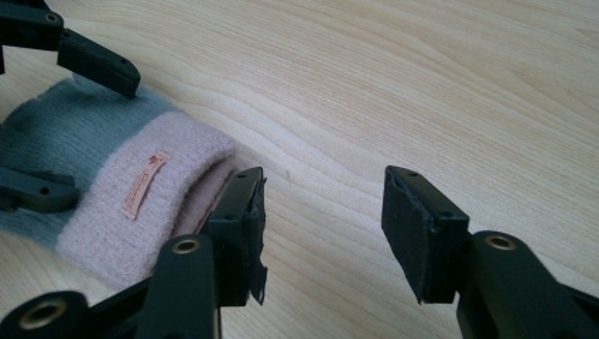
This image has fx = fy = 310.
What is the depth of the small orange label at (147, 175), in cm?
13.0
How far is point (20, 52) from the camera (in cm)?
24.0
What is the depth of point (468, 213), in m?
0.15
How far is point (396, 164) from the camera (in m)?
0.17
